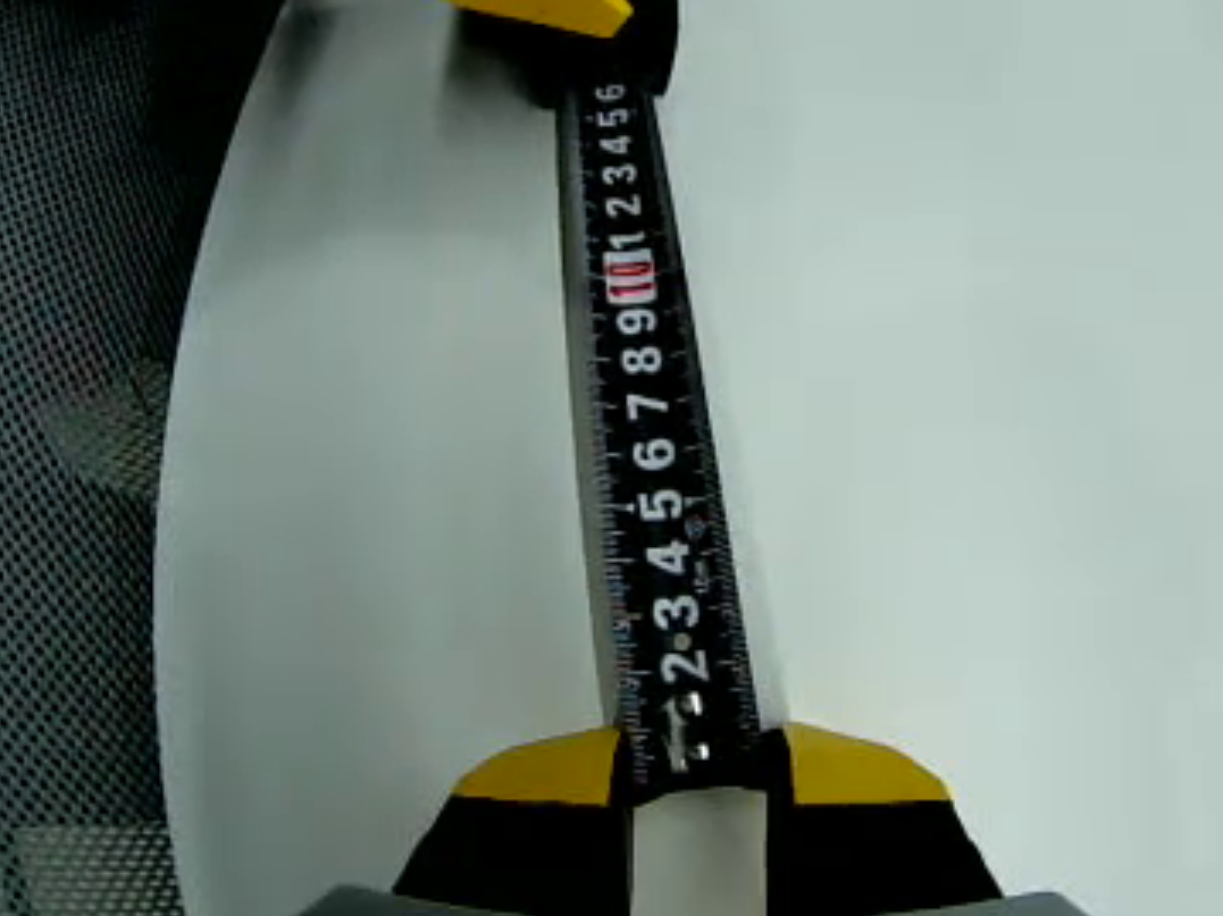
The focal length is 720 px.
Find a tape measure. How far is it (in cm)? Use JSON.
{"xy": [662, 546], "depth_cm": 12.1}
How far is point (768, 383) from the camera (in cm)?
15.8
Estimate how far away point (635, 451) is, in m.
0.131
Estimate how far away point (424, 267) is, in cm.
17.1
